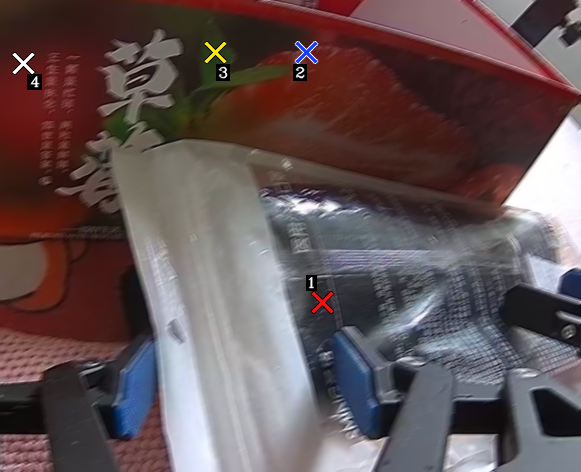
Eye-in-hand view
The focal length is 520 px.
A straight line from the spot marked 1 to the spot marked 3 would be 9.7cm long.
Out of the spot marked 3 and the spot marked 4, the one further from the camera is the spot marked 3.
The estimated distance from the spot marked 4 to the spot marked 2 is 10.6cm.
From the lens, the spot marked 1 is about 17.0cm away.
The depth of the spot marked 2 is 19.2cm.
